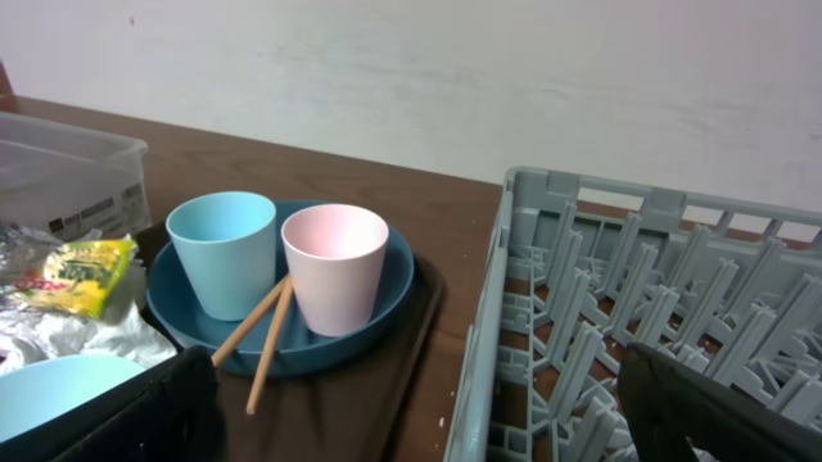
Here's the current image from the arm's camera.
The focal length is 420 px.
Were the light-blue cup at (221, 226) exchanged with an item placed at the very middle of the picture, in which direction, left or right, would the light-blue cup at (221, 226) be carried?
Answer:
Right.
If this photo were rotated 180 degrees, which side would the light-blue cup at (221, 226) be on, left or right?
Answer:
Right.
